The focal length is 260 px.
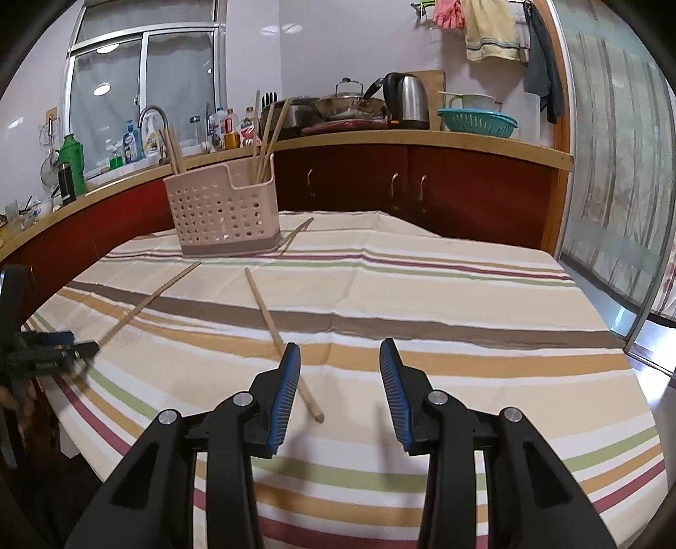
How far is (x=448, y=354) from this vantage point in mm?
188

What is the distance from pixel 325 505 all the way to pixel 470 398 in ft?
0.383

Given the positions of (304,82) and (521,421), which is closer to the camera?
(521,421)

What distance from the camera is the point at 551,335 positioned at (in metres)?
0.187

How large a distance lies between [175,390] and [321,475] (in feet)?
0.437

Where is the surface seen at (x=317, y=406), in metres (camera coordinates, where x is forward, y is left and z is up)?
(0.156, 0.014, -0.079)

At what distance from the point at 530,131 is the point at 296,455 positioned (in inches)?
39.29

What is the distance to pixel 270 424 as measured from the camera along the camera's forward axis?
70mm

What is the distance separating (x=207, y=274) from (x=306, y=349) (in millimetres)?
218

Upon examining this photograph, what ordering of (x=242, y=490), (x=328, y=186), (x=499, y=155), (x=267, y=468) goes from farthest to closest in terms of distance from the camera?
(x=328, y=186), (x=499, y=155), (x=267, y=468), (x=242, y=490)

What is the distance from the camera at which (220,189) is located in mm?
325

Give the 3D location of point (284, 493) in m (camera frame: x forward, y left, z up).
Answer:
(0.106, 0.030, -0.114)

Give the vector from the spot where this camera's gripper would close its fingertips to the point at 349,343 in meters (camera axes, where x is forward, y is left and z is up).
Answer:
(0.078, -0.007, -0.011)

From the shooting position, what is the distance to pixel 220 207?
34.2 centimetres

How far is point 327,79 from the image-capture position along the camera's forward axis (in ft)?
3.930

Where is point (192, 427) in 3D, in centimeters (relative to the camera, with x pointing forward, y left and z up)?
(6.7, 4.9, -4.8)

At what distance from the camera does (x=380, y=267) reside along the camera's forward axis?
1.044 ft

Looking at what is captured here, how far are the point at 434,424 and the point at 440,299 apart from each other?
20.1 centimetres

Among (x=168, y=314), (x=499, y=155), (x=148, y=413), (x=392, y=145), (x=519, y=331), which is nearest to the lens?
(x=148, y=413)

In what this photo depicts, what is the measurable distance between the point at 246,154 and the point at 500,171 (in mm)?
956

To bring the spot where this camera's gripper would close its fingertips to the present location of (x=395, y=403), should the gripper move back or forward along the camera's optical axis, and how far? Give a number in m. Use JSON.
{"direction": "back", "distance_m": 0.043}

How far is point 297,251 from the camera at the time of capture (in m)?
0.373

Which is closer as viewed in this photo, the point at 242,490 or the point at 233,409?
the point at 242,490

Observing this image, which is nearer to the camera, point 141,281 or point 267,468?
point 267,468

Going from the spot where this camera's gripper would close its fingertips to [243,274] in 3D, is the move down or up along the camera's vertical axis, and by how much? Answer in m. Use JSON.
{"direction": "up", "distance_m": 0.051}

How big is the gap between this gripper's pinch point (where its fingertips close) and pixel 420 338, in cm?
10.2

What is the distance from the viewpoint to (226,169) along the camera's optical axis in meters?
0.309
